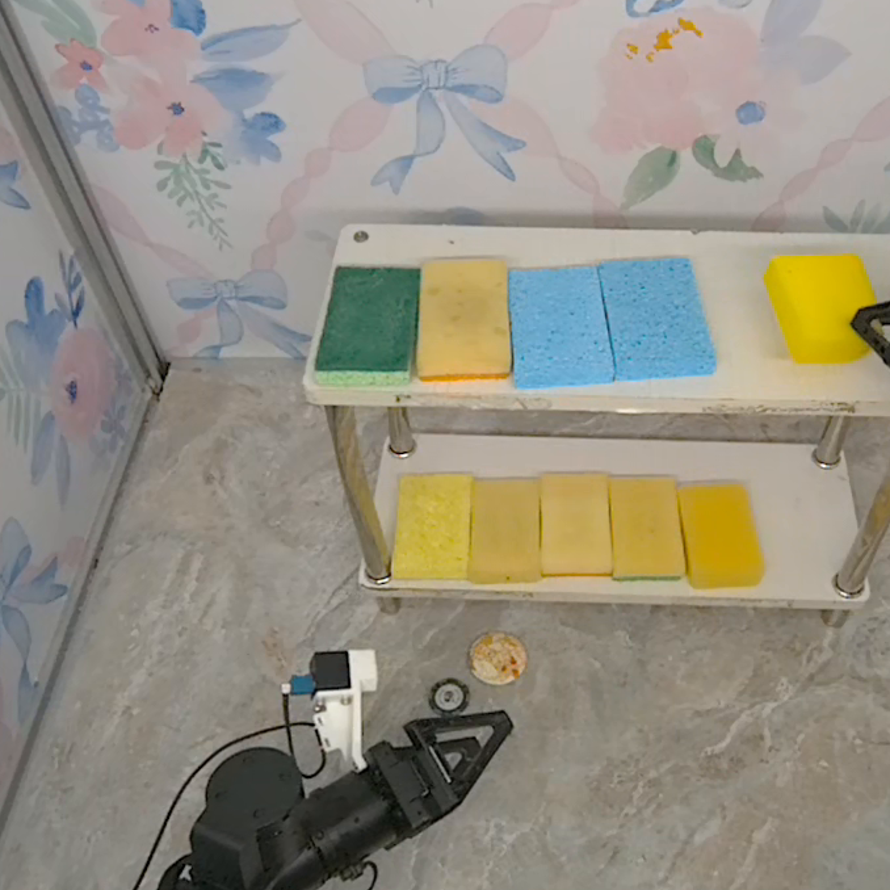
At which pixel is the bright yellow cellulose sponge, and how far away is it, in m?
(435, 536), 0.976 m
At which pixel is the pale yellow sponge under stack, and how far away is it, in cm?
(462, 332), 74.4 cm
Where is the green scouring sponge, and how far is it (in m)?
(370, 320), 0.749 m
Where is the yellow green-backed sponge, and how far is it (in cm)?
(643, 509), 98.9 cm
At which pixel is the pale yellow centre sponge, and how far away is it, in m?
(506, 515), 0.991 m
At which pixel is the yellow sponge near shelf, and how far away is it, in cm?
(723, 548), 96.3 cm
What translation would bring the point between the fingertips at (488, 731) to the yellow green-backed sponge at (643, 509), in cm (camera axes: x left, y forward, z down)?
-13.8, 23.5, -16.1
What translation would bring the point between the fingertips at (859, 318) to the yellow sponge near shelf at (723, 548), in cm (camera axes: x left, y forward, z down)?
6.0, 24.2, 18.9
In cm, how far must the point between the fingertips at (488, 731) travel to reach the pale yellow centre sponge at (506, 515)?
28.3
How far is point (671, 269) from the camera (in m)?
0.80
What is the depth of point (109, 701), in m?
0.95
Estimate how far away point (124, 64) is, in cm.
96.1
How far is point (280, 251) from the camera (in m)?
1.14
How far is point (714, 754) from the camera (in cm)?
91.8
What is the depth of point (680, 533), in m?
0.97
